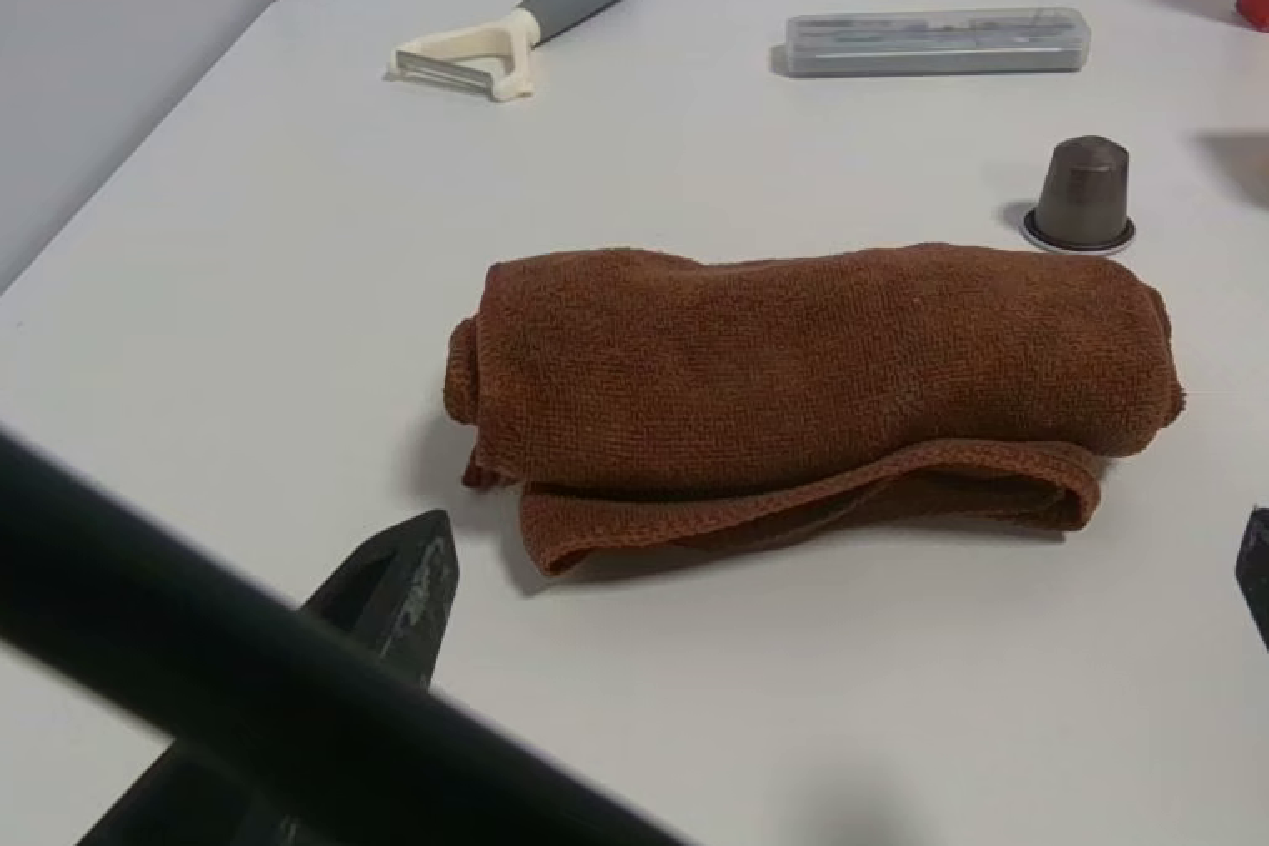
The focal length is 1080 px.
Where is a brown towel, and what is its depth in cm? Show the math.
Pixel: (813, 397)
Edges: (802, 258), (825, 530)
Span in the image = √((825 - 802)² + (530 - 258)²) = 273 px
Physical span ≈ 6.3 cm
Distance = focal length · physical span / span in the image = 1080 · 6.3 / 273 = 24.9 cm
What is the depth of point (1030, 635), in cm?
22.9
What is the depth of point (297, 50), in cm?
49.4
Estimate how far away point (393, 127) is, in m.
0.43
